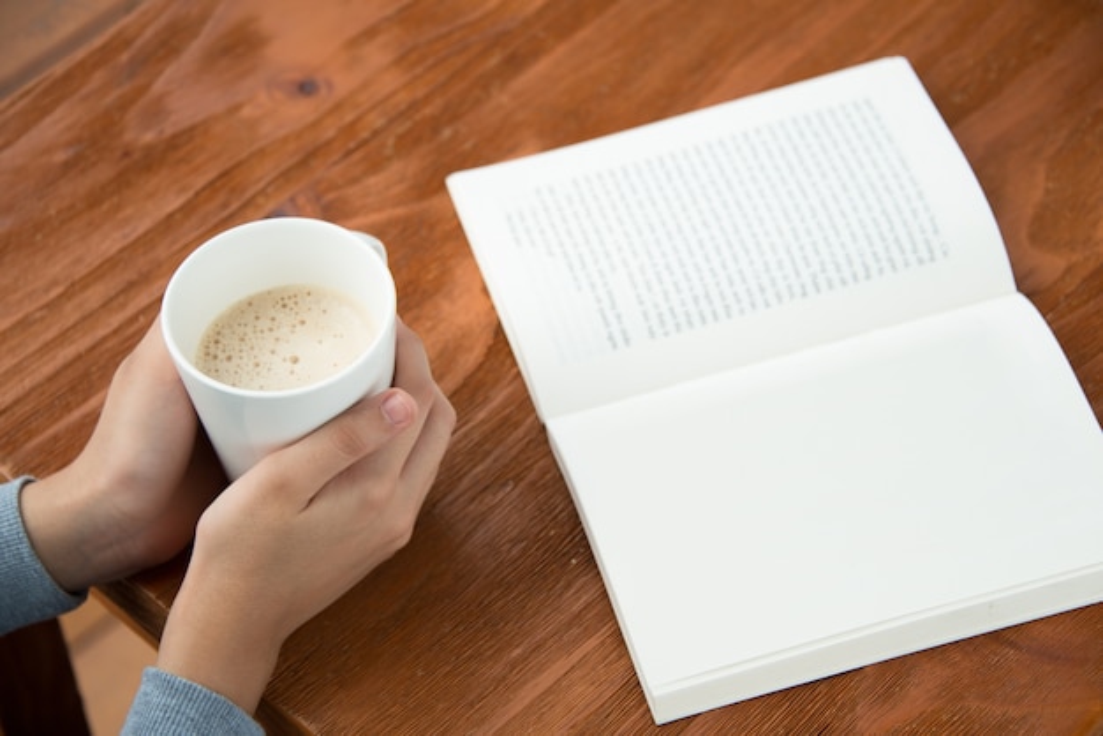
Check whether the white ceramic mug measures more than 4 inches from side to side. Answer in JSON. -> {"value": false}
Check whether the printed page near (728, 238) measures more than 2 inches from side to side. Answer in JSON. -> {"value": true}
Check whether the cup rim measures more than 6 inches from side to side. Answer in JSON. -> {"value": false}
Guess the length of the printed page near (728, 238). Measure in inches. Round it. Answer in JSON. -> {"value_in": 8}
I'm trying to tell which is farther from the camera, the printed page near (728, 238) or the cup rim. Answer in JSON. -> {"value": "printed page"}
